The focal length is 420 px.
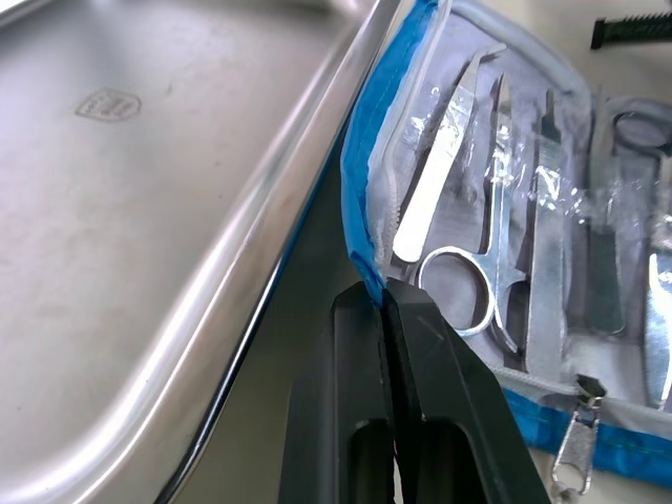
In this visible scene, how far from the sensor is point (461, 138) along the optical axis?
0.462 feet

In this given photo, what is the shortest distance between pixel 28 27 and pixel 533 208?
0.242m

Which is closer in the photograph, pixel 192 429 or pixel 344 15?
pixel 192 429

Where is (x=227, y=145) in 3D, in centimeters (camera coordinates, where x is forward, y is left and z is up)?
(16.1, 4.2, 4.1)

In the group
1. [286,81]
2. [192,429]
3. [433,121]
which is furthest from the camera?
[286,81]

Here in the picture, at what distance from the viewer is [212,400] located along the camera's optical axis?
0.077 meters

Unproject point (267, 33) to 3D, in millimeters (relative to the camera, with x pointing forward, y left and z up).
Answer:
(215, 36, 115)

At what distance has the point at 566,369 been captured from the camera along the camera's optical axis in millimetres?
107

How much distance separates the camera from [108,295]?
0.119 meters

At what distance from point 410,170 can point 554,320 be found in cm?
6.0

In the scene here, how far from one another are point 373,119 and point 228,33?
132 millimetres

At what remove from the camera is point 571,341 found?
11.2 centimetres

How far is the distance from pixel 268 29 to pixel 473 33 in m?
0.106

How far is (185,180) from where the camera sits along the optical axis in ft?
0.486

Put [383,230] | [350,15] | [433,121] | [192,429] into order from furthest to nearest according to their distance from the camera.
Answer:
[350,15], [433,121], [383,230], [192,429]

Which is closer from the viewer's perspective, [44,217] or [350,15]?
[44,217]

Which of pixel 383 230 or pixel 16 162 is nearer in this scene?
pixel 383 230

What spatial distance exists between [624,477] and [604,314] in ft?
0.135

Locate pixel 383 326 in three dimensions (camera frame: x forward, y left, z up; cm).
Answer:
(7.8, -0.9, -1.4)

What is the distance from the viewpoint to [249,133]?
0.165m

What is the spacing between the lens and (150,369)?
0.352 ft

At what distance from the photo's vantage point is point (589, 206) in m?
0.138
